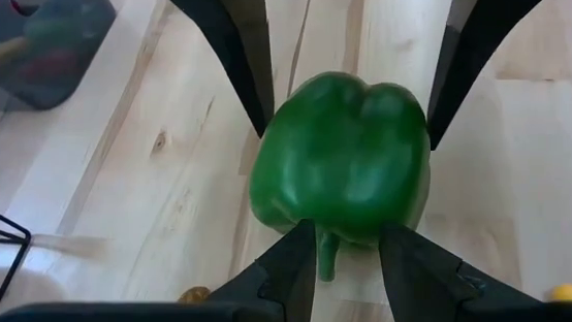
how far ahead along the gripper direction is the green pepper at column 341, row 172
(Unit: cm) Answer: 1.7 centimetres or so.
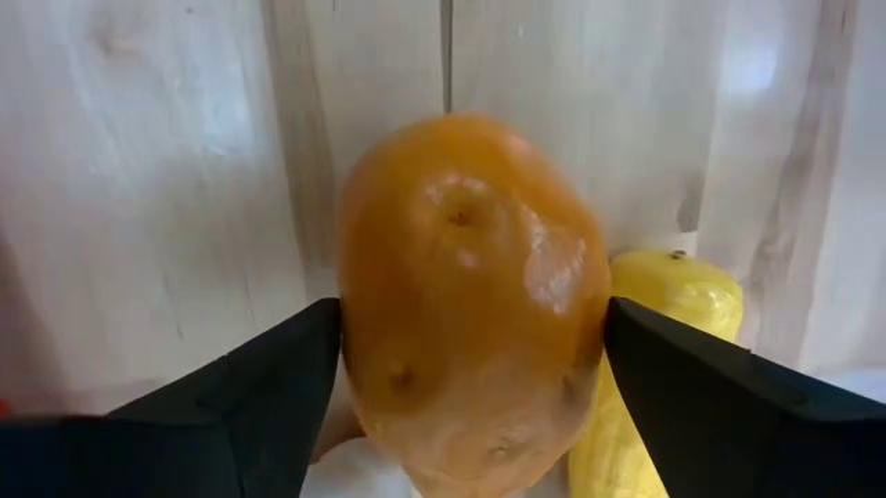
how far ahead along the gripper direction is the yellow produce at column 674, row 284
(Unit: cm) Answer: 1.7 centimetres or so.
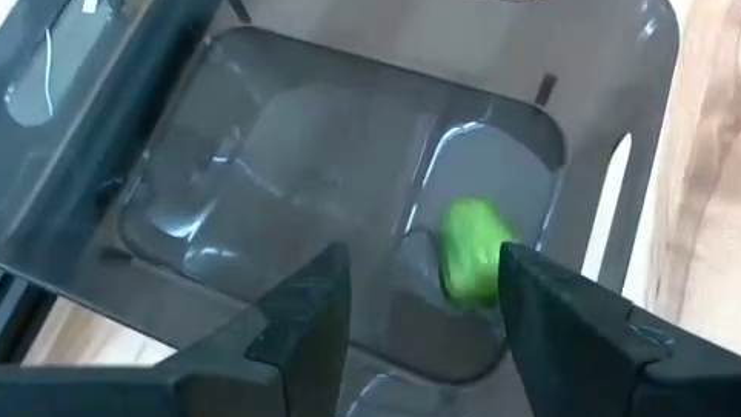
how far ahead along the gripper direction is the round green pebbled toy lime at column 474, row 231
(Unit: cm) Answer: 5.8 centimetres or so.
